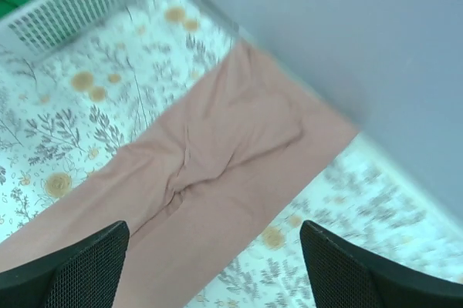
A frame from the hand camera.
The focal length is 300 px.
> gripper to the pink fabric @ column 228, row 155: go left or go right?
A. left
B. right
B
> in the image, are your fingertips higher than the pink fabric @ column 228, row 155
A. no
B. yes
A
